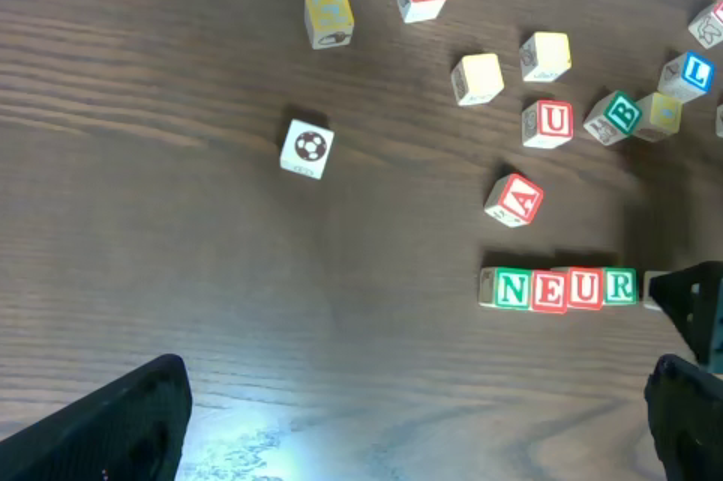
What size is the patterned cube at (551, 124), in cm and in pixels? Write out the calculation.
Actual size ~ 3.9 cm
Edges: (522, 124), (572, 124)
Size in pixels = 572 - 522 = 50 px
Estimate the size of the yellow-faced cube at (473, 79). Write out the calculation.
Actual size ~ 3.9 cm
Edges: (452, 82), (501, 76)
Size in pixels = sqrt((501 - 452)**2 + (82 - 76)**2) = 49 px
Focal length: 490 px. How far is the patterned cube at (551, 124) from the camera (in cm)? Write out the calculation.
Depth = focal length * actual size / size in pixels = 490 * 3.9 / 50 = 38.2 cm
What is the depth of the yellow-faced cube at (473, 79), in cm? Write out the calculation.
Depth = focal length * actual size / size in pixels = 490 * 3.9 / 49 = 39.0 cm
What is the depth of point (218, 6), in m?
0.363
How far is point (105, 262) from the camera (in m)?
0.321
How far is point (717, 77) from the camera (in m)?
0.475
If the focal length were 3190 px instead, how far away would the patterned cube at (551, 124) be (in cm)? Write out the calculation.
Depth = focal length * actual size / size in pixels = 3190 * 3.9 / 50 = 248.8 cm
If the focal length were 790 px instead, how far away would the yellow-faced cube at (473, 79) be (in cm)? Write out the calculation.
Depth = focal length * actual size / size in pixels = 790 * 3.9 / 49 = 62.9 cm
